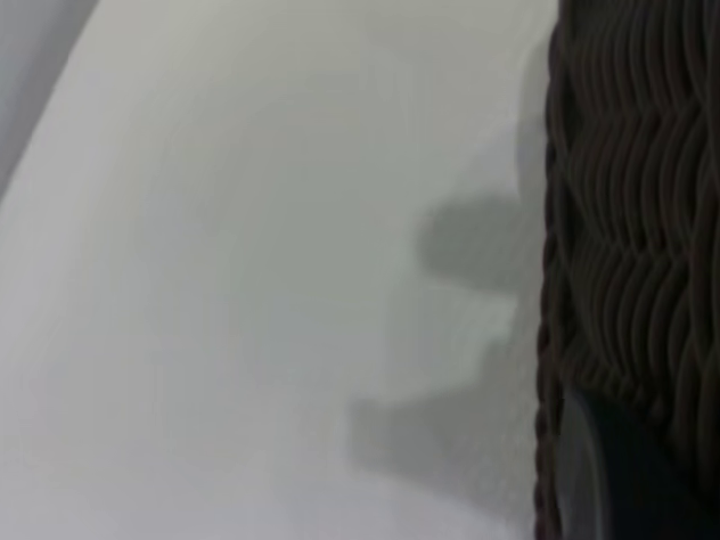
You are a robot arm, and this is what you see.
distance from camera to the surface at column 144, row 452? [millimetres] 277
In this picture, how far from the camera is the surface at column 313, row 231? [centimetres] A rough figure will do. 26
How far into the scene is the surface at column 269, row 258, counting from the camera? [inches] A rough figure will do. 10
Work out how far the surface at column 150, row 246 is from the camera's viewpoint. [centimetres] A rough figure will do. 28
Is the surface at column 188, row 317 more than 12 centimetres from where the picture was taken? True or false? True
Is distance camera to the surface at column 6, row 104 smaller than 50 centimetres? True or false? True
